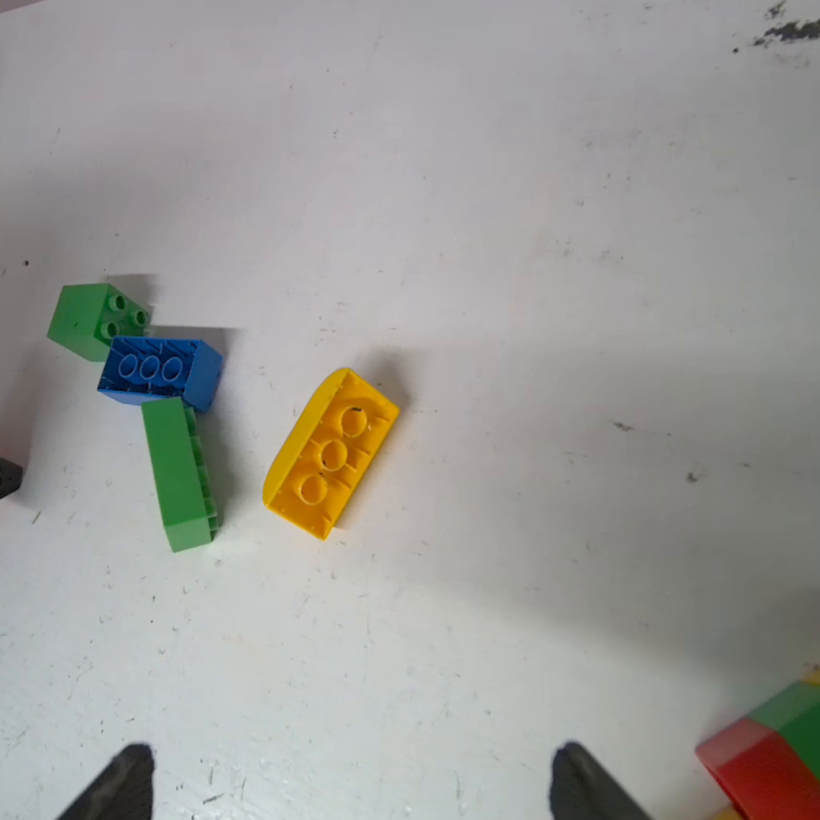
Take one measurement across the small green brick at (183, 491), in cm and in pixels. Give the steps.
Real size ~ 7.0 cm
Edge pixels: (163, 399), (196, 546)
Size in pixels = sqrt((196 - 163)**2 + (546 - 399)**2) = 151 px
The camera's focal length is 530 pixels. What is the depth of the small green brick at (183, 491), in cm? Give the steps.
Distance from the camera = focal length * real size / size in pixels = 530 * 7.0 / 151 = 24.6 cm
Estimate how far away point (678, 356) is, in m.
0.207
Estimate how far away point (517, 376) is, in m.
0.229
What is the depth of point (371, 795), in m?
0.208
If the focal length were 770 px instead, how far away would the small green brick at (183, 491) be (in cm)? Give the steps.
Distance from the camera = focal length * real size / size in pixels = 770 * 7.0 / 151 = 35.7 cm
